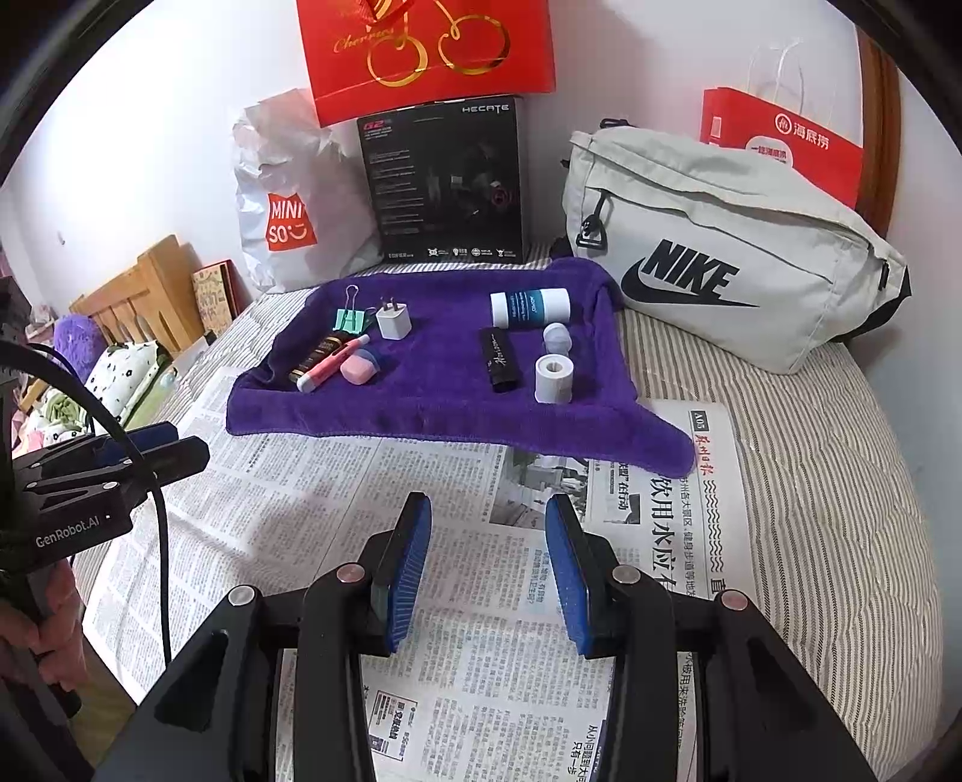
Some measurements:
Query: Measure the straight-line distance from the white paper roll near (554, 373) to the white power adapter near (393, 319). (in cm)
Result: 17.6 centimeters.
